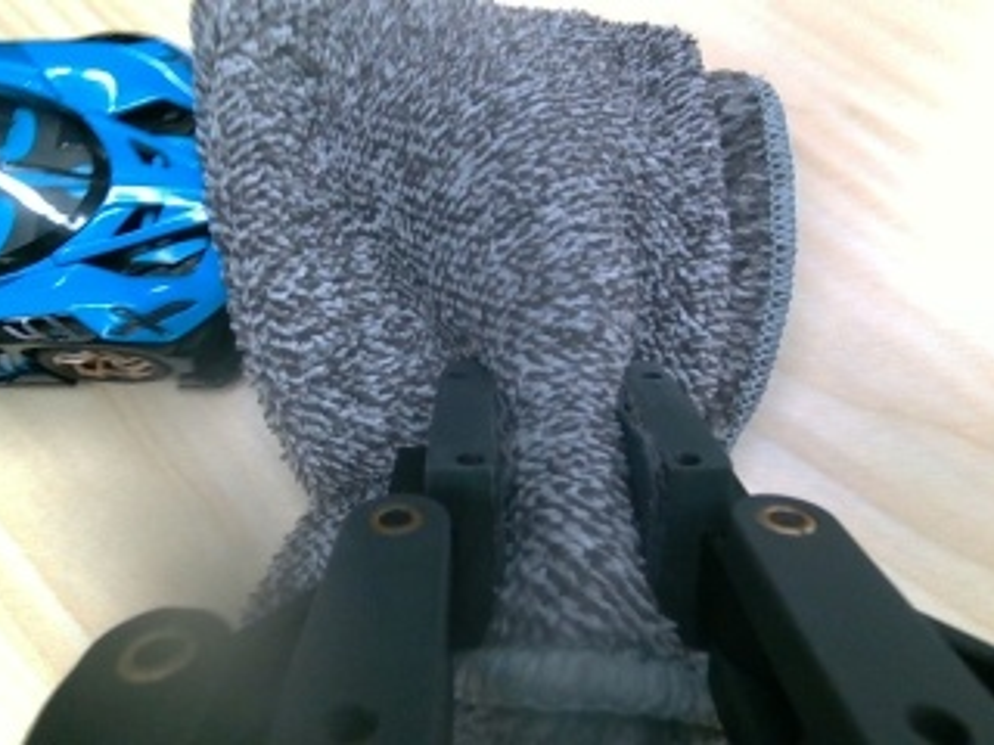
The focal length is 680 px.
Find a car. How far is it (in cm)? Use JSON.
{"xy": [26, 262], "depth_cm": 11.6}
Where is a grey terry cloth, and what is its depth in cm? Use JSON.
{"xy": [501, 184], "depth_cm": 10.0}
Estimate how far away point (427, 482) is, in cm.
7.5
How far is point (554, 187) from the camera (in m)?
0.10
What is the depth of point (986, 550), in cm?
12.8
